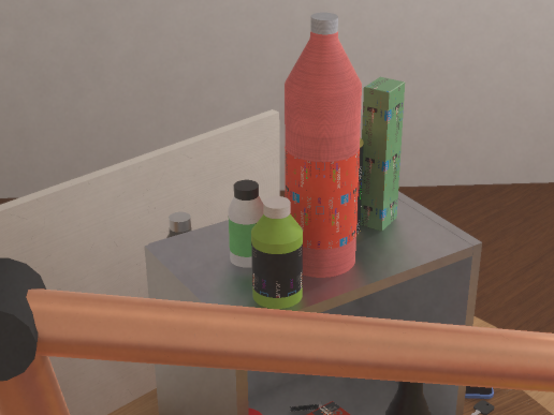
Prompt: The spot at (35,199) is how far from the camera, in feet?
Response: 5.2 ft

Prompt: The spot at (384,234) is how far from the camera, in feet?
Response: 4.1 ft

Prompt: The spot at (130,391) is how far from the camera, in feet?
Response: 6.2 ft

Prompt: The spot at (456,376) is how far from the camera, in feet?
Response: 2.7 ft

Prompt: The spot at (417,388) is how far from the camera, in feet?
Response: 3.9 ft

